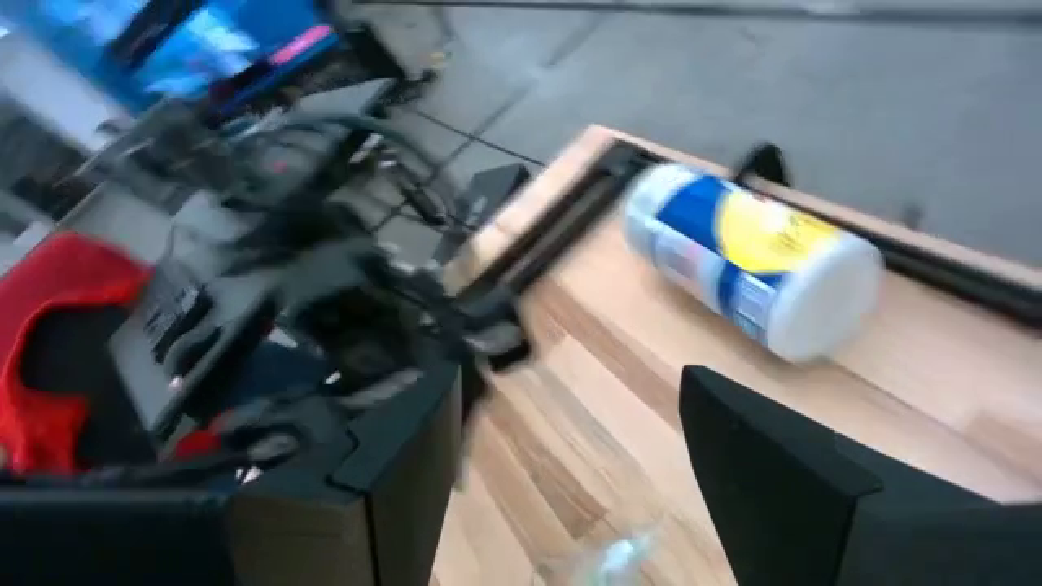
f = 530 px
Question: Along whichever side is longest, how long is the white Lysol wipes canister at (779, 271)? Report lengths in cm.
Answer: 22.4 centimeters.

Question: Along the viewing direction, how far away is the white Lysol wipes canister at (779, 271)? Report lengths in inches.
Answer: 15.3 inches.

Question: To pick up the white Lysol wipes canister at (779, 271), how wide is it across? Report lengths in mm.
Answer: 103 millimeters.

